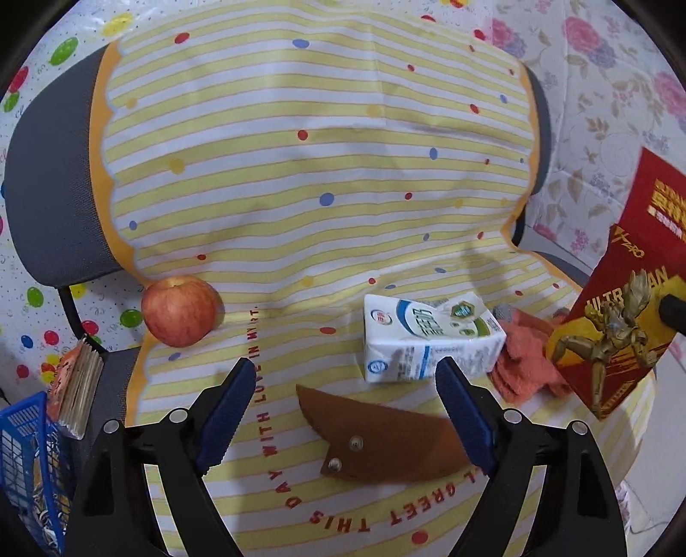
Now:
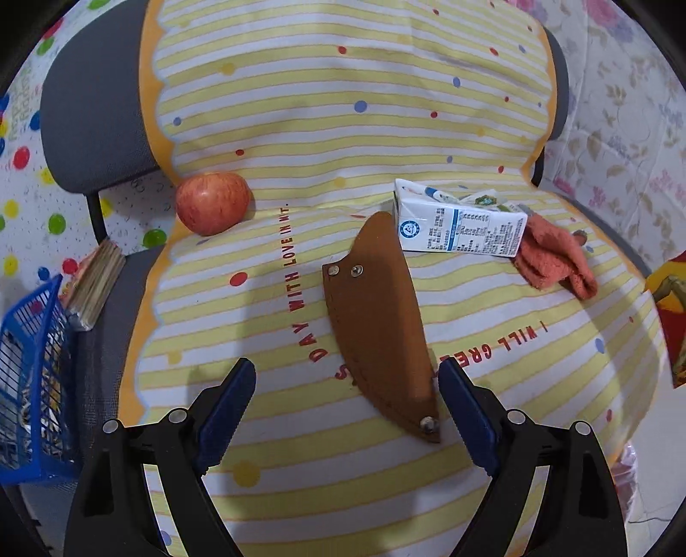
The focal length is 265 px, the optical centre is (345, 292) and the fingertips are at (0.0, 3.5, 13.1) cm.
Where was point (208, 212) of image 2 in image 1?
[175, 332]
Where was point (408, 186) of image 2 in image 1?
[378, 307]
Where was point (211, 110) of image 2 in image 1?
[165, 214]
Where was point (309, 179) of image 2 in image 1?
[276, 283]
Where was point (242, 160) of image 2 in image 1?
[205, 264]
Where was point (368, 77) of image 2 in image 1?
[334, 165]
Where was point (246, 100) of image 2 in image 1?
[201, 204]
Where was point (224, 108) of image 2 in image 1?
[179, 212]
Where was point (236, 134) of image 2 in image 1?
[195, 240]
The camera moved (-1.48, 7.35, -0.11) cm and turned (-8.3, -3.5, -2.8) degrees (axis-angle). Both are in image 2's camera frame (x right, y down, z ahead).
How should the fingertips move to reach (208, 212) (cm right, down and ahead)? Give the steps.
Match in image 1: (175, 332)
Lens distortion: too large to triangulate
Depth ~ 22.1 cm
Right of the camera ~ -13.1 cm
Down from the camera ~ -7.6 cm
From the fingertips = (right, down, depth) - fingertips = (-13.1, -7.6, 22.1) - (0.0, 3.5, 13.1) = (-13.1, -11.1, 9.0) cm
If I closed now, would that point be between the fingertips? no
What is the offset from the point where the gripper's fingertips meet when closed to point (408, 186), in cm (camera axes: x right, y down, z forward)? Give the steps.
Match in image 1: (378, 307)
Lens distortion: too large to triangulate
Depth ~ 20.8 cm
Right of the camera ~ 5.4 cm
Down from the camera ~ -9.0 cm
From the fingertips = (right, down, depth) - fingertips = (5.4, -9.0, 20.8) - (0.0, 3.5, 13.1) = (5.4, -12.5, 7.7) cm
If I closed now, would that point be between the fingertips? no
